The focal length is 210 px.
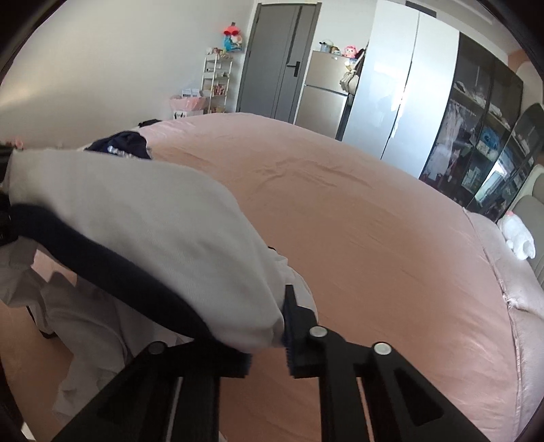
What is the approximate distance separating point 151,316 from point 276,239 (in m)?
0.266

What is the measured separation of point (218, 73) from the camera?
1832mm

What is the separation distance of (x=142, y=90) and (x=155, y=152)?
5.506ft

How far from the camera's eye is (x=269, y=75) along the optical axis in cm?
208.9

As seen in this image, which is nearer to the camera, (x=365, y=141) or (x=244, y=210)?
(x=244, y=210)

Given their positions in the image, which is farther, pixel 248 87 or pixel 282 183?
pixel 248 87

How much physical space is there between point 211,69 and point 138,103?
935 millimetres

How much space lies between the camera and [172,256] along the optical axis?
68mm

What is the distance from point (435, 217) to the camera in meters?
0.559

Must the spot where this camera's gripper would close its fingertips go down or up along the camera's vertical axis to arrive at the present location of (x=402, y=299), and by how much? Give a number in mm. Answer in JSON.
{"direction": "down", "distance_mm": 62}

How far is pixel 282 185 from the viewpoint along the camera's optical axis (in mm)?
471

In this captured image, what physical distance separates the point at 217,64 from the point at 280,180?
2330 mm

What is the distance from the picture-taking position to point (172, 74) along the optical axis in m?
1.503

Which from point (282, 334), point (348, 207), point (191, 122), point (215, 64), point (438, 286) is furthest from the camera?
point (215, 64)

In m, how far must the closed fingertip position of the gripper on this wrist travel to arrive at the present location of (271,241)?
0.191

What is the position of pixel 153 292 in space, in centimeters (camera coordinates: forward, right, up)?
(6.2, -4.1, -1.9)

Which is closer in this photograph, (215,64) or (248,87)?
(215,64)

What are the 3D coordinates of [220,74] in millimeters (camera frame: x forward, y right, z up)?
(1862, -610, 1904)

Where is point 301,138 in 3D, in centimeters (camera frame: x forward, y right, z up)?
(87.8, 13.2, 44.5)

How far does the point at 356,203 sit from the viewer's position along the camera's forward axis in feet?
1.575

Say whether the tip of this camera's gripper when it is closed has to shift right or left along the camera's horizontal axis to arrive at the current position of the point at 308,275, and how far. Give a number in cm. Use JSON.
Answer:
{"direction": "right", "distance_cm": 4.8}

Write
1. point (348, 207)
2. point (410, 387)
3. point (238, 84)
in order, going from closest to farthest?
point (410, 387)
point (348, 207)
point (238, 84)

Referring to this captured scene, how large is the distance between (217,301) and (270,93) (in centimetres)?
284.8

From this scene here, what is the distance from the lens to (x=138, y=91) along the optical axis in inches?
51.82

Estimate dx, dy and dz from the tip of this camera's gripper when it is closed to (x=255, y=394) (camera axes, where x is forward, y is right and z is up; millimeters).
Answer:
(24, -16, -110)

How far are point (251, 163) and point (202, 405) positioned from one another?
0.554 metres

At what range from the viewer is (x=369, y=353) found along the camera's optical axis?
0.221 feet
